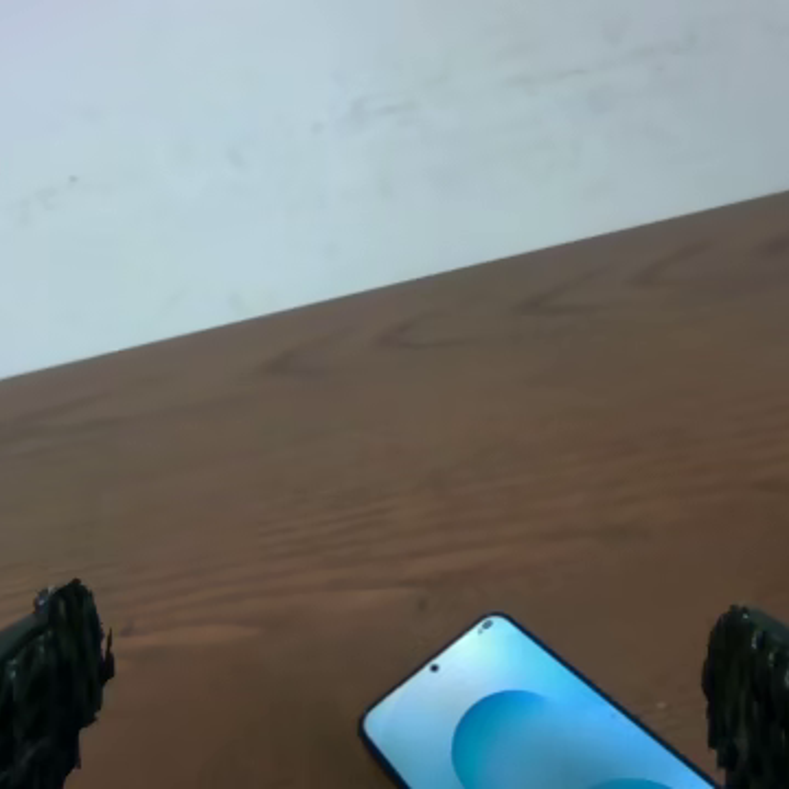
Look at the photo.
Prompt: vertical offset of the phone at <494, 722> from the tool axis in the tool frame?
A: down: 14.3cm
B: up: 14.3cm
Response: A

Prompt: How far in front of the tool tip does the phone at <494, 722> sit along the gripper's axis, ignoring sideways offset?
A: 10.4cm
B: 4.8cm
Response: A

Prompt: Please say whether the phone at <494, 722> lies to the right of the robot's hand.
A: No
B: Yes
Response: B

